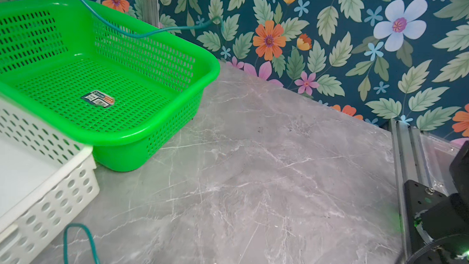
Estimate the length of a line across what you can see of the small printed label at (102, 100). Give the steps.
True size ≈ 5.3 cm
Endpoints: (87, 93), (112, 105)
Size in pixels = √((112 − 87)² + (105 − 93)²) = 28 px
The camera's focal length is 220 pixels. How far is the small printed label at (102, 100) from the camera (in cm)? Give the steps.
Distance = focal length × true size / size in pixels = 220 × 5.3 / 28 = 41.6 cm
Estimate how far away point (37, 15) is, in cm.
39.6
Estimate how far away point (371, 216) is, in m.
0.351
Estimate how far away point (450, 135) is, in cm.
52.7
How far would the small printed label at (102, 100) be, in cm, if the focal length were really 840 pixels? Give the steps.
Distance = focal length × true size / size in pixels = 840 × 5.3 / 28 = 159.0 cm
